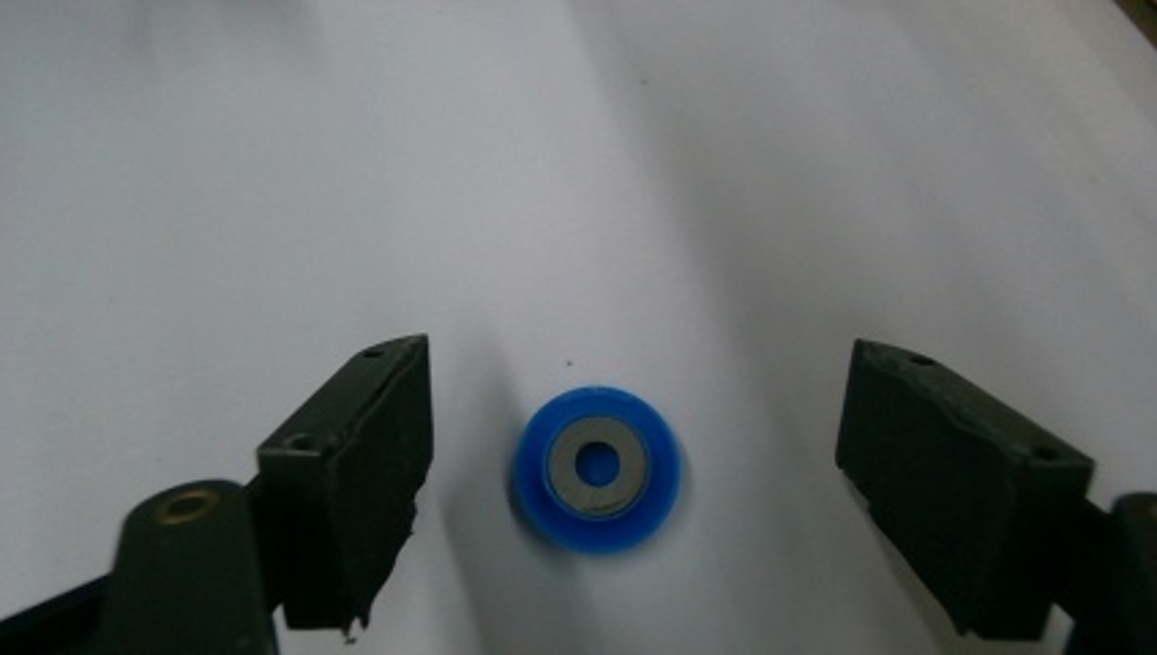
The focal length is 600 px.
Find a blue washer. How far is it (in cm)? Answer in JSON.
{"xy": [601, 536], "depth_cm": 10.1}
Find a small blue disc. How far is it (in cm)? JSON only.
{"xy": [596, 459], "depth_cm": 10.6}
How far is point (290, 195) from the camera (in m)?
0.133
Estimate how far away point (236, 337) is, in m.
0.121
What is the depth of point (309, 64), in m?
0.146
